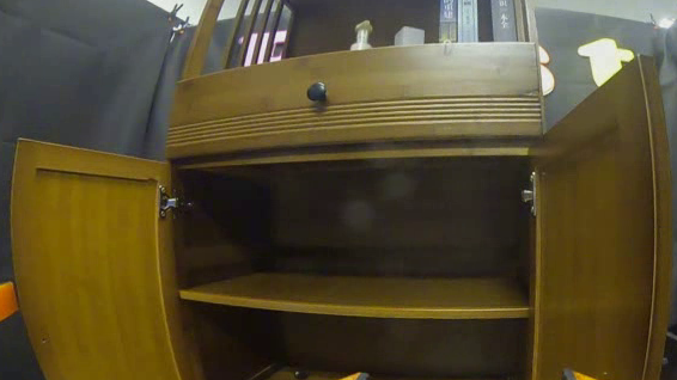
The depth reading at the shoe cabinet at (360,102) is forty-nine centimetres.
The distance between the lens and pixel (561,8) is one hundred nine centimetres.
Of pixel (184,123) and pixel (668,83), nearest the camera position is pixel (184,123).
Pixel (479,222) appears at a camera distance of seventy-seven centimetres.
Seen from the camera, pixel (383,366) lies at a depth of eighty-five centimetres.
